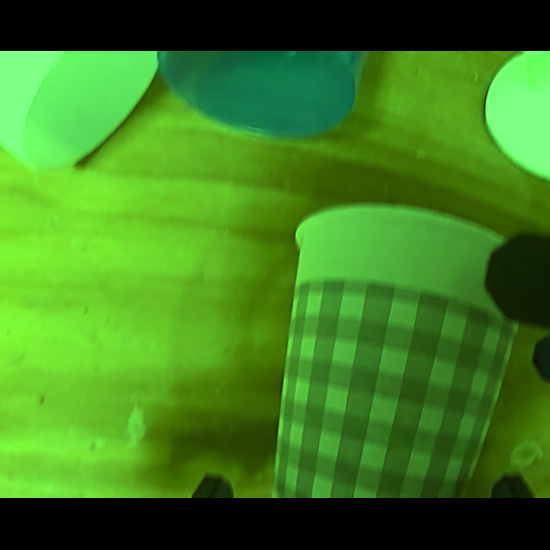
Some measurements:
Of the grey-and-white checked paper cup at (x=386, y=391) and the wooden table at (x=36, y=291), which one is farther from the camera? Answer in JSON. {"answer": "wooden table"}
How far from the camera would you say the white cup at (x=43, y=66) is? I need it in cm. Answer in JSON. {"answer_cm": 10.4}
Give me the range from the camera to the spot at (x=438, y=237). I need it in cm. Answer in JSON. {"answer_cm": 8.9}
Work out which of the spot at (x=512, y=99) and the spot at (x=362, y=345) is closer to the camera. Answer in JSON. {"answer": "spot at (x=362, y=345)"}
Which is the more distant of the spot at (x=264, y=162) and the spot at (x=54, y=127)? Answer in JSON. {"answer": "spot at (x=264, y=162)"}
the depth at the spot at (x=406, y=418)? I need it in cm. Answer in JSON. {"answer_cm": 8.6}
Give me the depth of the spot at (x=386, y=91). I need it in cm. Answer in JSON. {"answer_cm": 19.5}
